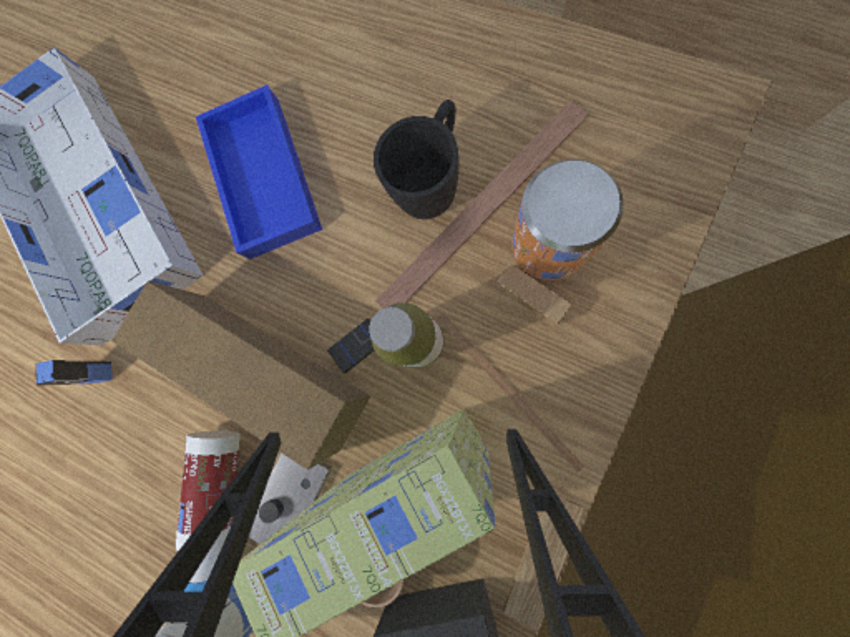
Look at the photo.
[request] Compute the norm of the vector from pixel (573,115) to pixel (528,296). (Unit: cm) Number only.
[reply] 19.8
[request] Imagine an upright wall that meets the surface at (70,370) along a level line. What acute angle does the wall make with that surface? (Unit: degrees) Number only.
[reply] 0
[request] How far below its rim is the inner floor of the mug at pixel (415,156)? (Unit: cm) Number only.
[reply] 7.1
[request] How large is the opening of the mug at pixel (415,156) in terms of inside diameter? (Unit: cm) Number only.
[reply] 6.7
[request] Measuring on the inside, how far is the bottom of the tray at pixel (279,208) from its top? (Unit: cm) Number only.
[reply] 2.0
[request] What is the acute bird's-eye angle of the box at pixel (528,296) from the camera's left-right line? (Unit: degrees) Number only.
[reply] 37
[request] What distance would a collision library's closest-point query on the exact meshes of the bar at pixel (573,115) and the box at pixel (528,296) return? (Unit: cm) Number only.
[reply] 5.1
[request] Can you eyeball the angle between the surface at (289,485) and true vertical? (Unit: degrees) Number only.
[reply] 90
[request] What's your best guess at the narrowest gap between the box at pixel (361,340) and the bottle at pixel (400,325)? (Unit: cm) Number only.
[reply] 0.9
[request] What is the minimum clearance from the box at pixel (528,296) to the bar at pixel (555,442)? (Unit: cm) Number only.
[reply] 5.6
